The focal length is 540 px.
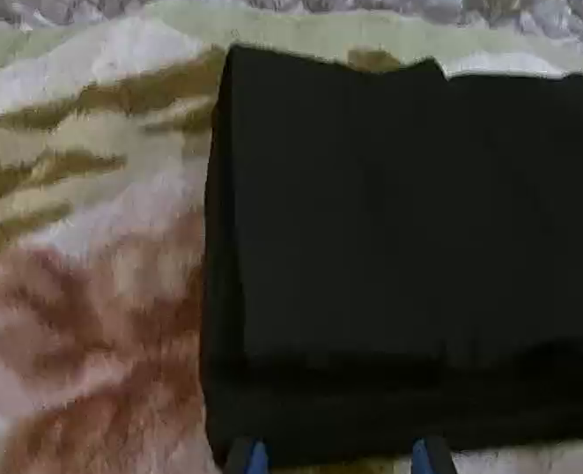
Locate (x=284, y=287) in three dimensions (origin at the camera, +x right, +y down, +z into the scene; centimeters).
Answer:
(-0.2, 1.3, 14.4)

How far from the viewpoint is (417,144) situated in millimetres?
214

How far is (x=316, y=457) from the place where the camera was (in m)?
0.136

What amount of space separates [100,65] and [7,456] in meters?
0.207

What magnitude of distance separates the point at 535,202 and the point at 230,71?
13.6 centimetres

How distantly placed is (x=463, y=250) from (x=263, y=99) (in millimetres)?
102

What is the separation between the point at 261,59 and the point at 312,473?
173 mm

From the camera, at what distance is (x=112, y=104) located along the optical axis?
0.264 metres

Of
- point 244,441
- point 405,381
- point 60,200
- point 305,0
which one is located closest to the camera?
point 244,441

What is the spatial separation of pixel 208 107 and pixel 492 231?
18.0cm

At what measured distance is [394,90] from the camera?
0.243m

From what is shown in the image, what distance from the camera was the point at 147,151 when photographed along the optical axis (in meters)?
0.258

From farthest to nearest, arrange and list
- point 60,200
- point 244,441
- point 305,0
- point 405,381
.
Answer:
point 305,0 > point 60,200 > point 405,381 > point 244,441

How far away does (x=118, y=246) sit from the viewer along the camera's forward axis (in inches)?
8.67

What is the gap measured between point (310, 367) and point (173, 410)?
56 mm

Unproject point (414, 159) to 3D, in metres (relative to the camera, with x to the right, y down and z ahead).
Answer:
(0.047, -0.031, 0.206)

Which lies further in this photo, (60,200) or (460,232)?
(60,200)

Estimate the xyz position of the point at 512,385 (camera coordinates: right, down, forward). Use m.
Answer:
(0.060, 0.040, 0.135)

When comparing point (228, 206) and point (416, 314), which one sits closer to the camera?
point (416, 314)

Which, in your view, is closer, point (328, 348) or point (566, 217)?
point (328, 348)

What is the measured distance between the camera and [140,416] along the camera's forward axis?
160mm

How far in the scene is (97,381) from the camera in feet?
0.567

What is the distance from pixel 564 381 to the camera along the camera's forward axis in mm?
136
